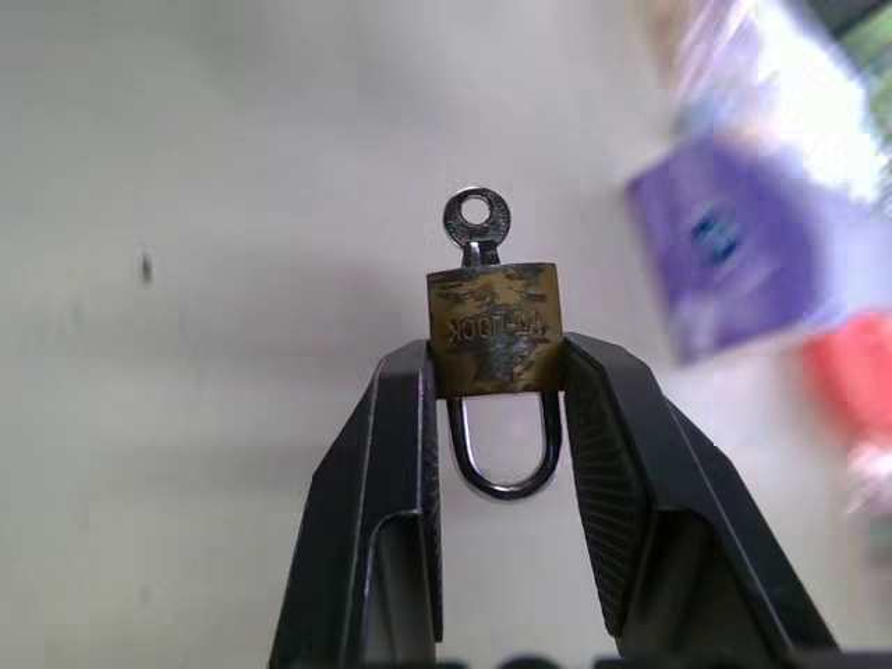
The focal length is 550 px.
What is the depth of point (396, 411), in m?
0.07
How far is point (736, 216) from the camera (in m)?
0.26
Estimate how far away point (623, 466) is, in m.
0.07
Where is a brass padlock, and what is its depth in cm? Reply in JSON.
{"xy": [496, 333], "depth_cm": 9.5}
